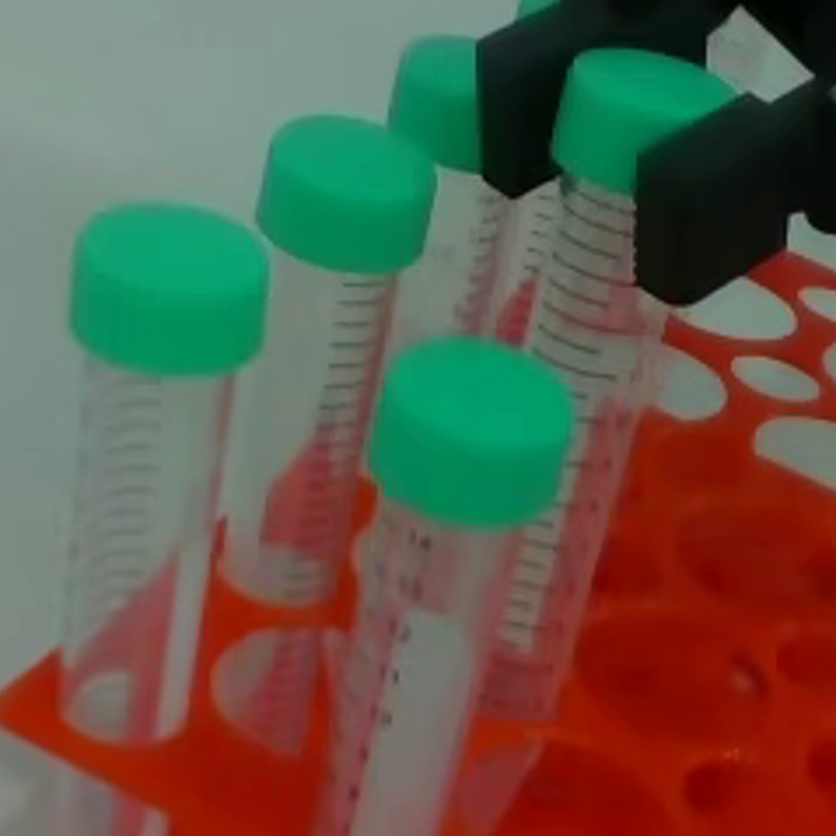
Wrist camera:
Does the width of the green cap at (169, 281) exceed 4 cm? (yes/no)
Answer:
No
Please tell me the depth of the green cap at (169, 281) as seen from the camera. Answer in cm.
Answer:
22.2 cm
